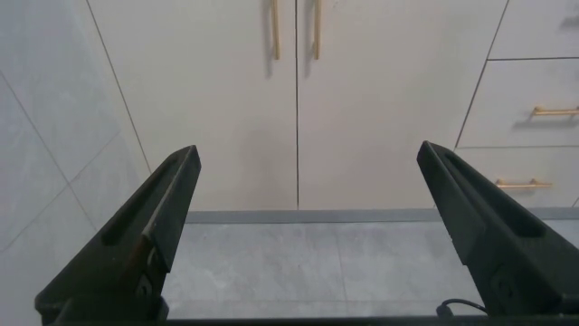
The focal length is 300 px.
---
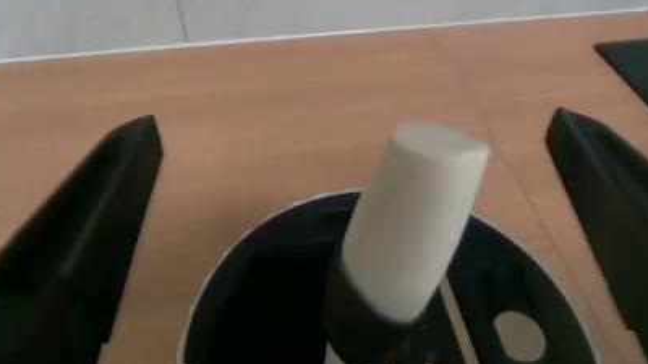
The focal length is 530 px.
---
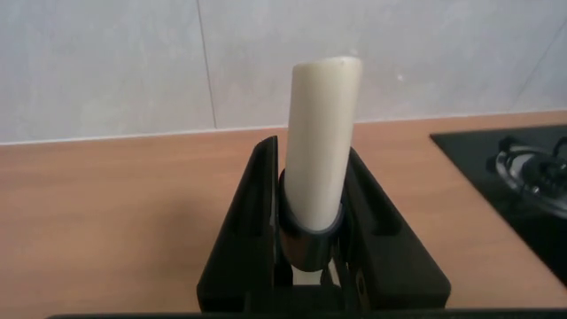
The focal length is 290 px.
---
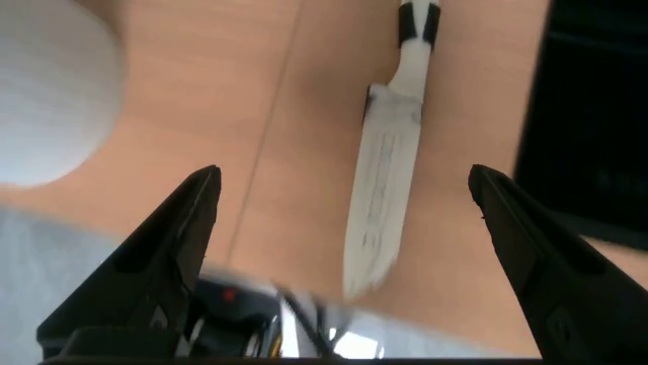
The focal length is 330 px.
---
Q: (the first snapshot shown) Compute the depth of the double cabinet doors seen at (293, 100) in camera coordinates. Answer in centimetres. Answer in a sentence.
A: It's about 63.8 centimetres away.
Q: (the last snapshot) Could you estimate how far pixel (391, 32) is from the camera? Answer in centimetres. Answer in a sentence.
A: I'd estimate 26.9 centimetres.
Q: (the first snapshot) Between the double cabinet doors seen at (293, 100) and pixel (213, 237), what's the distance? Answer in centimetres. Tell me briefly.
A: 51.7 centimetres
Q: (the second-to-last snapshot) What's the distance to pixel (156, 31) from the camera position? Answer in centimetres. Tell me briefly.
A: About 48.1 centimetres from the camera.
